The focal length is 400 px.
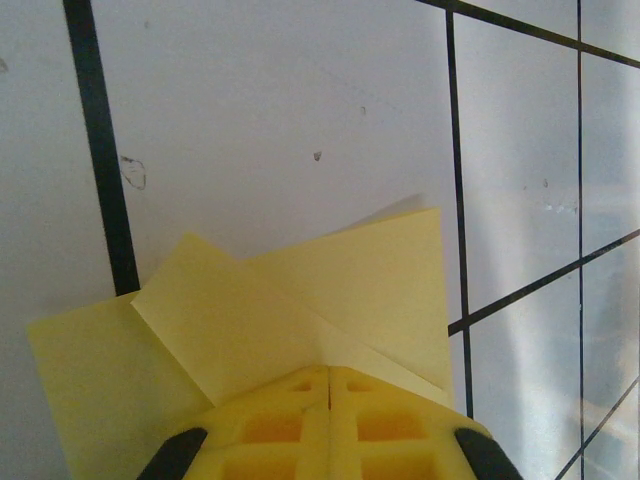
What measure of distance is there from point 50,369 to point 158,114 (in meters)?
0.045

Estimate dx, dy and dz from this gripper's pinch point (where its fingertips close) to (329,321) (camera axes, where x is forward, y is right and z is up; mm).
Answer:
(2, 1, 15)

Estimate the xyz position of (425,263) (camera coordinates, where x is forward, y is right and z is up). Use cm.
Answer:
(11.7, 3.2, -0.6)

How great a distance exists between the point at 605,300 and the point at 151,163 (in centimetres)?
24.3

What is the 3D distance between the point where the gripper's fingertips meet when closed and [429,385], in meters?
0.042

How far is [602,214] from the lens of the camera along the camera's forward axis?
20.6 cm

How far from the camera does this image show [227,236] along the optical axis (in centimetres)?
7.9

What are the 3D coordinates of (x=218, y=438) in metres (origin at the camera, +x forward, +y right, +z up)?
(0.062, -0.016, -0.031)

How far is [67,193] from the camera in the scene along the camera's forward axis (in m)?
0.062

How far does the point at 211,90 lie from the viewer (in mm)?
75

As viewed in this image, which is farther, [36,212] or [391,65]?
[391,65]

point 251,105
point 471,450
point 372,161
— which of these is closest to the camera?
point 471,450

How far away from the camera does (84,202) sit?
0.207 ft

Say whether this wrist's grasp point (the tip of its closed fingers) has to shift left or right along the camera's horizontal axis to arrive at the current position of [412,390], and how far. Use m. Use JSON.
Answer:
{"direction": "right", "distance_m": 0.026}

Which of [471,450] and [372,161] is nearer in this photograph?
[471,450]

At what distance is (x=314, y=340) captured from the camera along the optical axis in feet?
0.303

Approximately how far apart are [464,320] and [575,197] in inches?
3.91

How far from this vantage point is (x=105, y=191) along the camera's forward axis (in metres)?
0.065

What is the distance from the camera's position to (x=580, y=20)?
0.577 feet

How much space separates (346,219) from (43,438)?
0.072 metres

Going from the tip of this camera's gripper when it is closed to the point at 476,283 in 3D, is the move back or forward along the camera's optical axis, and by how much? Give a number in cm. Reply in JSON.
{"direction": "forward", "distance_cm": 4.1}

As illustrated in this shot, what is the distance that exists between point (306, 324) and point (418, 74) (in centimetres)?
7.6

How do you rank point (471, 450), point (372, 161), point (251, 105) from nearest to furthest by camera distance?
1. point (471, 450)
2. point (251, 105)
3. point (372, 161)

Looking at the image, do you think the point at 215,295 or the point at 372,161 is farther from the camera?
the point at 372,161

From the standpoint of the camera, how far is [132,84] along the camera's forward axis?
0.218 feet

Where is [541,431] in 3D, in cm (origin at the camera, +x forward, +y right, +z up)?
(17.4, 10.0, -8.4)

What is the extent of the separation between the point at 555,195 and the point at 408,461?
0.498ft
